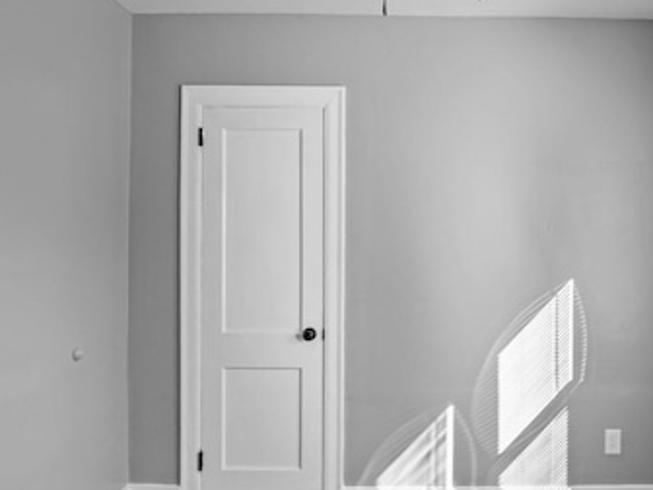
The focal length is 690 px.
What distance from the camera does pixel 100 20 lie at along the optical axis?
3.35 metres

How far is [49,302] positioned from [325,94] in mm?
1608

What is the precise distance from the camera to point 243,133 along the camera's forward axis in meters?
3.60

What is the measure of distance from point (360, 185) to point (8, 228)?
1.61m

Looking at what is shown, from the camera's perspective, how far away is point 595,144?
342 cm

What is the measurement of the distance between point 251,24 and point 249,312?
148 centimetres

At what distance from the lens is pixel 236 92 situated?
3.60 meters

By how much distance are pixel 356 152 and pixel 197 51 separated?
975 millimetres

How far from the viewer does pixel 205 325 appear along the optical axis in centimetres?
364

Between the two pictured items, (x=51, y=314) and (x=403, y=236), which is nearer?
(x=51, y=314)

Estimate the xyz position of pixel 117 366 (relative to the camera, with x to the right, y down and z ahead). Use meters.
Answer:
(-1.02, 0.60, 3.59)

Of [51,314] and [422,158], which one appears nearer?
[51,314]

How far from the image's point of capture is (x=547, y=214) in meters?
3.46

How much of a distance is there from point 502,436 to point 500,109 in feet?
5.55

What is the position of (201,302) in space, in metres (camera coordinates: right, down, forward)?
(-0.63, 0.29, 3.64)

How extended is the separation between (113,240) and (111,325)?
417 millimetres

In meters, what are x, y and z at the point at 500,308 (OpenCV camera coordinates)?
(0.90, 0.33, 3.49)

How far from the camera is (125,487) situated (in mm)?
3681

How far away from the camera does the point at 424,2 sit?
3.28 metres

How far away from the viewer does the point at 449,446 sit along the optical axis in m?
3.52
